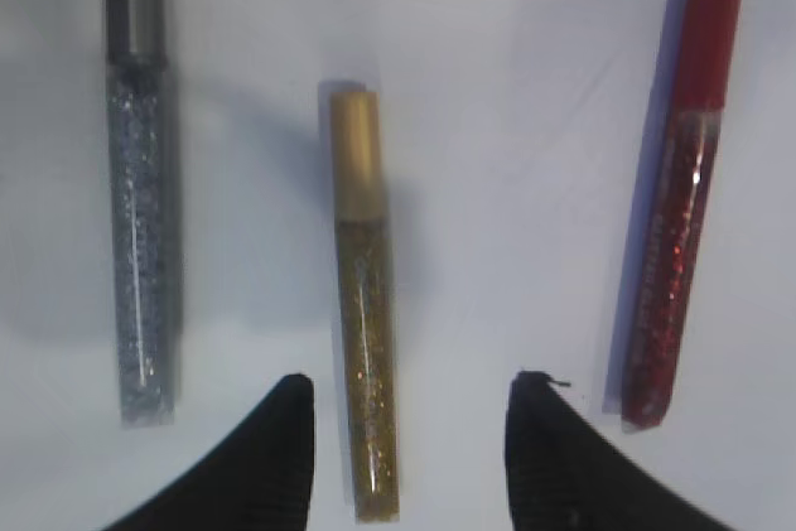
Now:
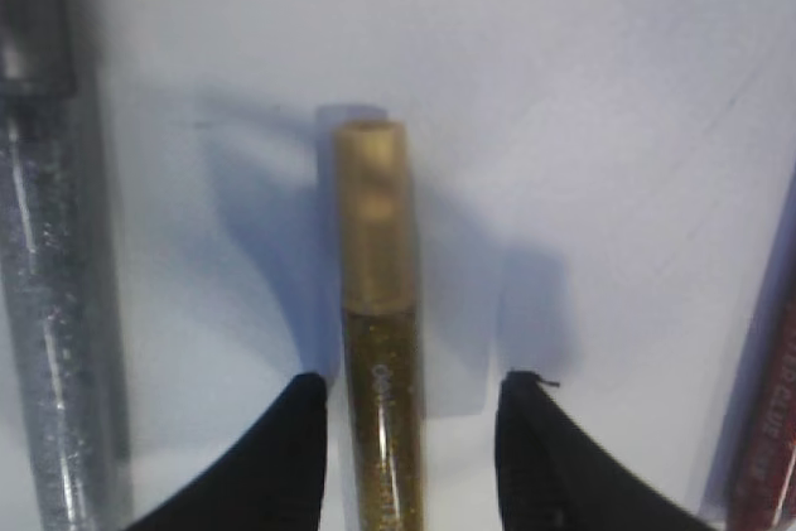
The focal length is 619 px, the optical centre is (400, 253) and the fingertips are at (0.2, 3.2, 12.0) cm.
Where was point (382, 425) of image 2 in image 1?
[362, 306]
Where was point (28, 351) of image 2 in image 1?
[124, 241]
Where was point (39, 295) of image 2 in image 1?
[136, 201]
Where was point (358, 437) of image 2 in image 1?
[345, 315]
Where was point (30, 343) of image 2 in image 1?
[126, 236]
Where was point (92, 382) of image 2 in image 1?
[163, 269]
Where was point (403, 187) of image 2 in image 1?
[374, 137]
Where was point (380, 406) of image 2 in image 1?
[360, 290]
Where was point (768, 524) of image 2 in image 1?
[649, 399]
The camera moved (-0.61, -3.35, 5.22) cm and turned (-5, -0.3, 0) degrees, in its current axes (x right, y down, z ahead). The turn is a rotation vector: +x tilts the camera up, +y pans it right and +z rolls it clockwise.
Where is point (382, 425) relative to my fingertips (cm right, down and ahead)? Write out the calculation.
Match in image 1: (362, 306)
Lens distortion: small
Corrected for the turn = (362, 306) rotated by (5, 0.3, 0) degrees = (365, 252)
Parallax in y = 252 - 425 = -173 px
Pixels from centre = 252 - 253 = -1 px
Depth = (focal length × move down - pixels from centre × move ahead) / parallax = (619 × (-3.35) - (-1) × 5.22) / (-173) = (-2073.65 - (-5.22)) / (-173) = -2068.43 / (-173) = 12.0 cm
Right of the camera = (x - centre x) × depth / focal length = (382 - 400) × 12.0 / 619 = -0.3 cm
Down from the camera = (y - centre y) × depth / focal length = (425 - 253) × 12.0 / 619 = 3.3 cm
From the fingertips = (right, down, depth) - fingertips = (-0.3, 3.3, 12.0) - (0.2, 3.2, 12.0) = (-0.5, 0.1, 0.0) cm
Would the fingertips close on that exact spot? yes
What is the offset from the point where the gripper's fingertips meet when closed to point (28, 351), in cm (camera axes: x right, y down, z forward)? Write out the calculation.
Match in image 1: (124, 241)
Lens distortion: small
Corrected for the turn = (124, 241) rotated by (5, 0.3, 0) degrees = (126, 187)
Parallax in y = 187 - 351 = -164 px
Pixels from centre = 187 - 253 = -66 px
Depth = (focal length × move down - pixels from centre × move ahead) / parallax = (619 × (-3.35) - (-66) × 5.22) / (-164) = (-2073.65 - (-344.52)) / (-164) = -1729.13 / (-164) = 10.5 cm
Right of the camera = (x - centre x) × depth / focal length = (28 - 400) × 10.5 / 619 = -6.3 cm
Down from the camera = (y - centre y) × depth / focal length = (351 - 253) × 10.5 / 619 = 1.7 cm
From the fingertips = (right, down, depth) - fingertips = (-6.3, 1.7, 10.5) - (0.2, 3.2, 12.0) = (-6.5, -1.5, -1.5) cm
Would the fingertips close on that exact spot? no
